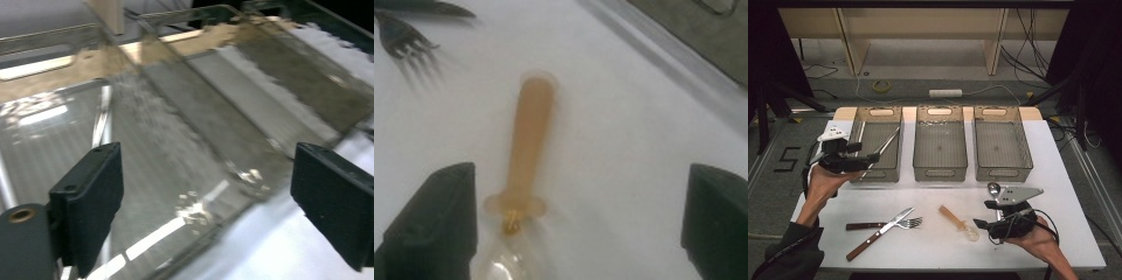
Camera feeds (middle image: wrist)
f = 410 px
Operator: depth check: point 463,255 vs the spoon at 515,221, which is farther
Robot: spoon at 515,221
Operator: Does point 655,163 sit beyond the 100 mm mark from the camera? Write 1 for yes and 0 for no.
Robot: 1
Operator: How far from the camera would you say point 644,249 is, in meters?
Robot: 0.175
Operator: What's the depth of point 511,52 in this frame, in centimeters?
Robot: 24.7
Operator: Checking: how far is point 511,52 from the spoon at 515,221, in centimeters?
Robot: 11.6
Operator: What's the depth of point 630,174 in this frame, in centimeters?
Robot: 19.7
